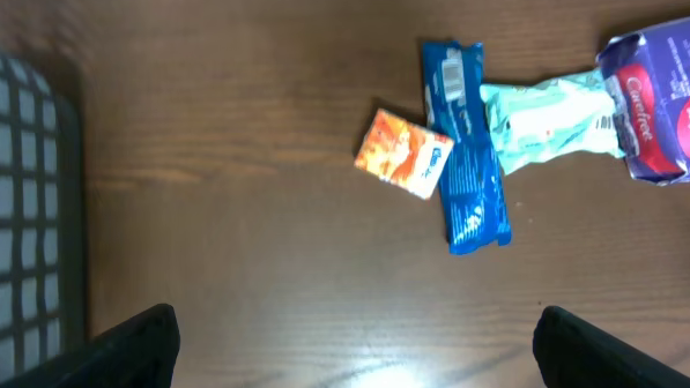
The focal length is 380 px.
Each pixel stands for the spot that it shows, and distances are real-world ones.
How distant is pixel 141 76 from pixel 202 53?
0.062m

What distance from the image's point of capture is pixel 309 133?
348 mm

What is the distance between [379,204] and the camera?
0.342 meters

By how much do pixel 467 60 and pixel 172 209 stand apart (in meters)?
0.296

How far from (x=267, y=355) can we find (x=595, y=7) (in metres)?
0.446

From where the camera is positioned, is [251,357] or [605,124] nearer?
[605,124]

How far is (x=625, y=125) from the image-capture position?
313mm

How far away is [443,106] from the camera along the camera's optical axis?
318mm

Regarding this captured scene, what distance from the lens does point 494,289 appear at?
1.094ft

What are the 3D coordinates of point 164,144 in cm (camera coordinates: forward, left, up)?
(35.3, 16.8, 4.6)

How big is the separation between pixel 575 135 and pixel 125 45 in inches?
16.38

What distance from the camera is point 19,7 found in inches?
14.45

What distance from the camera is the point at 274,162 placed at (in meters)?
0.348

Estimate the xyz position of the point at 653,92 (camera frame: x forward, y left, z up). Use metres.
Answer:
(0.286, -0.243, 0.080)

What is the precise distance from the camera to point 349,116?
0.348m

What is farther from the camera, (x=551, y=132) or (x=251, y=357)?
(x=251, y=357)

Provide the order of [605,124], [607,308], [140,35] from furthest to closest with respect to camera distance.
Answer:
[140,35] → [607,308] → [605,124]

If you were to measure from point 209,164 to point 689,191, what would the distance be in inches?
17.40

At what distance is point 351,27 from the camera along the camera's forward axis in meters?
0.353

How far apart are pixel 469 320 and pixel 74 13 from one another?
47.2 centimetres

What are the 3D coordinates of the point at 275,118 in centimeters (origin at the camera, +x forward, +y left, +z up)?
(35.0, 6.4, 7.0)

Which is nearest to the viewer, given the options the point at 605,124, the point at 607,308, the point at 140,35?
the point at 605,124
